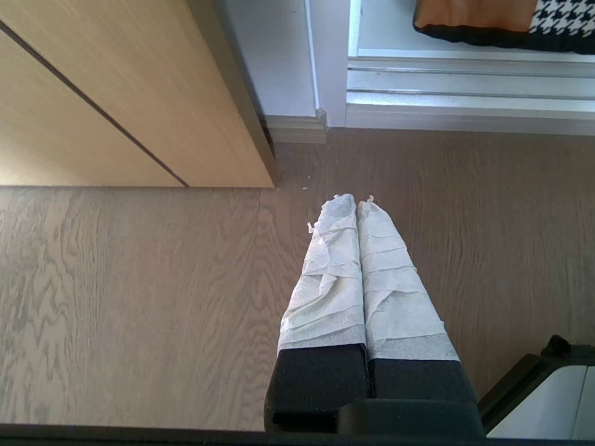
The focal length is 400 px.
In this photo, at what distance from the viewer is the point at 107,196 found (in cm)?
72.5

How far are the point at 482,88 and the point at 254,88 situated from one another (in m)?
0.376

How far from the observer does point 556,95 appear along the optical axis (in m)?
0.645

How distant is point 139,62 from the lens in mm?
357

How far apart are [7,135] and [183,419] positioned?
483mm

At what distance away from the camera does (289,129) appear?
27.34 inches

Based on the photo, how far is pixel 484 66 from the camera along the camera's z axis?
664 millimetres

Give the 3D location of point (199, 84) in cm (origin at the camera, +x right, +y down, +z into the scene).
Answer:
(-9.2, -13.1, 38.8)

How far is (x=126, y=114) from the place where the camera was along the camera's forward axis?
1.489ft

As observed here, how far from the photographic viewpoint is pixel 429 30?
0.613m

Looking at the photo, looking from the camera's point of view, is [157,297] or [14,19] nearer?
[14,19]

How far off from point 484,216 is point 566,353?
0.247 m

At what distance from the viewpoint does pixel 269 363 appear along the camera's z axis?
65.5 cm

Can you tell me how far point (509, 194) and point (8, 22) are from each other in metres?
0.703

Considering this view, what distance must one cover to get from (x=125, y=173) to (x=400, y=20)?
52.7 centimetres

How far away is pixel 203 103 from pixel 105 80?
0.092 metres

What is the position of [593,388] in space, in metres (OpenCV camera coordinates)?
(0.294, 0.165, 0.383)

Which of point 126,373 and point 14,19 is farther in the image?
point 126,373

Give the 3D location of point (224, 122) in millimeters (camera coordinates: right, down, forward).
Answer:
(-82, -113, 463)

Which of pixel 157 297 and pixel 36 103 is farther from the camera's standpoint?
pixel 157 297

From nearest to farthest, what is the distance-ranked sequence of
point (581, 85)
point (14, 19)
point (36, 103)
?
point (14, 19)
point (36, 103)
point (581, 85)

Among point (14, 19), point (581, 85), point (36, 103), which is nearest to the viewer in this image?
point (14, 19)

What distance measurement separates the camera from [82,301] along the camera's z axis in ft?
2.267
